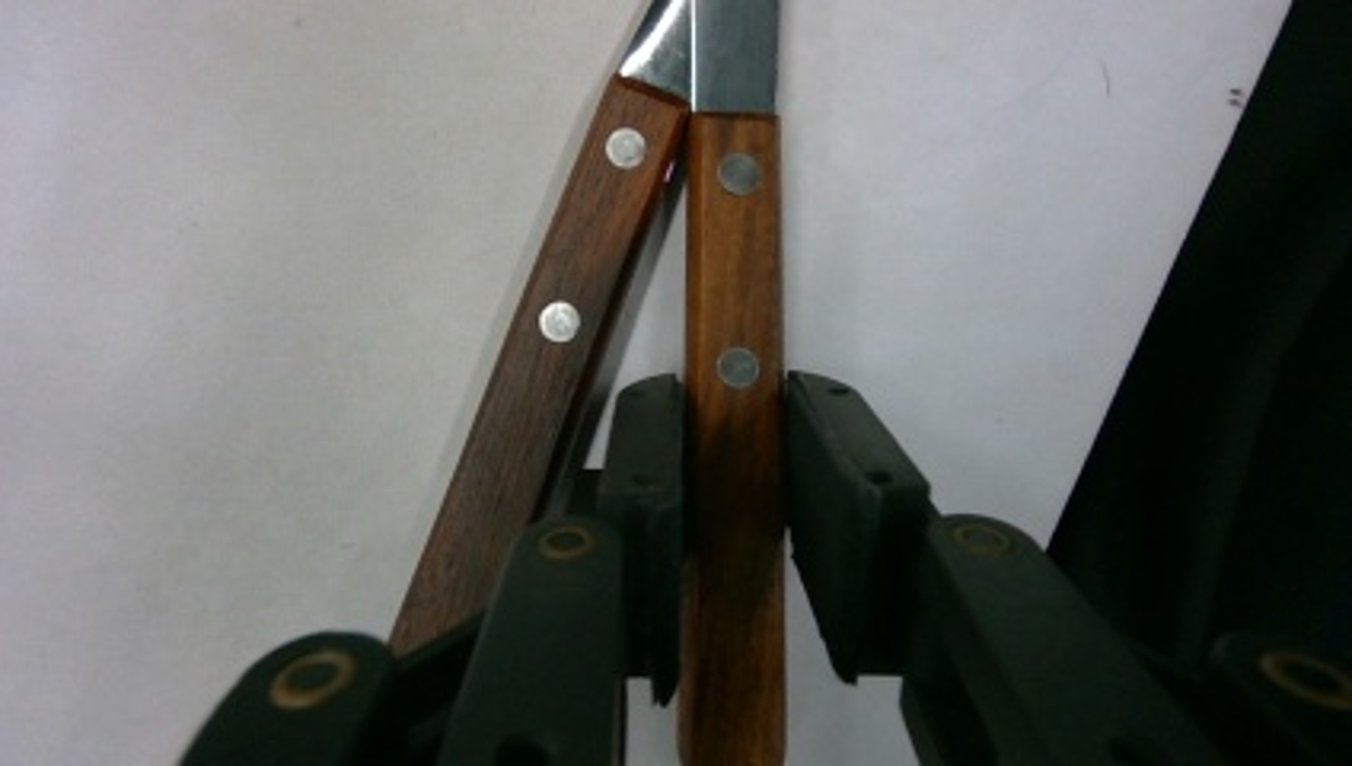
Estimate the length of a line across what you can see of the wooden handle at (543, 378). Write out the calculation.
Physical span: about 1.6 cm
Edge pixels: (499, 361), (600, 400)
Apparent span = sqrt((600 - 499)^2 + (400 - 361)^2) = 108 px
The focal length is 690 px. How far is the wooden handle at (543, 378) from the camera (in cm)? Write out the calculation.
Distance = focal length * physical span / apparent span = 690 * 1.6 / 108 = 10.2 cm
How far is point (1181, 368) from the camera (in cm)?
11.7
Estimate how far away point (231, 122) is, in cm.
10.9
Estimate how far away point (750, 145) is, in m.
0.089
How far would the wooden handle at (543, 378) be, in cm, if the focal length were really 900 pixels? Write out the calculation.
Distance = focal length * physical span / apparent span = 900 * 1.6 / 108 = 13.3 cm
